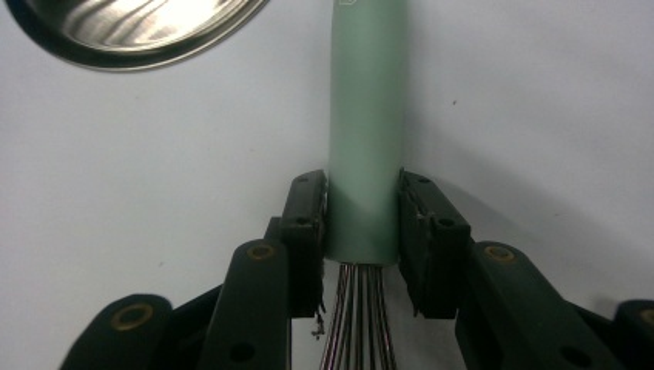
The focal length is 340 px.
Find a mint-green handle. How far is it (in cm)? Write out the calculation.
Position in the image: (369, 26)
Edge pixels: (331, 130), (401, 132)
Size in the image = √((401 − 331)² + (132 − 130)²) = 70 px
True size ≈ 1.9 cm
Distance from the camera = focal length × true size ÷ size in the image = 340 × 1.9 ÷ 70 = 9.2 cm
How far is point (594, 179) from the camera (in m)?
0.107
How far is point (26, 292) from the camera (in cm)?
13.0
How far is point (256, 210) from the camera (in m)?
0.121
